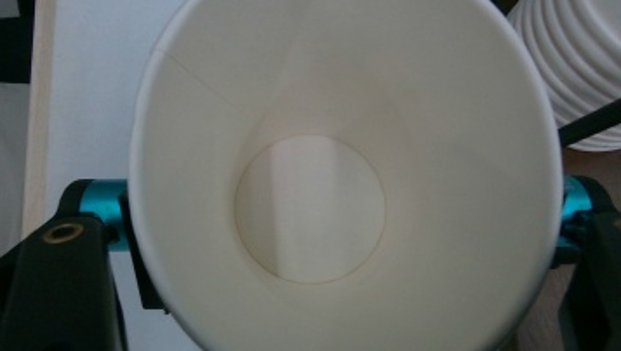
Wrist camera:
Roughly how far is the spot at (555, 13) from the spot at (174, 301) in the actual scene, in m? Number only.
0.139

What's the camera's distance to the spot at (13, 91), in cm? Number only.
30.2

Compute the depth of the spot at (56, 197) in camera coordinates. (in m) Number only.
0.136

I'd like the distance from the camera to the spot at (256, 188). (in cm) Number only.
12.8

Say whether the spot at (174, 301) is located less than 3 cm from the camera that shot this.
Nope

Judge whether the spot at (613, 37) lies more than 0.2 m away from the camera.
Nope

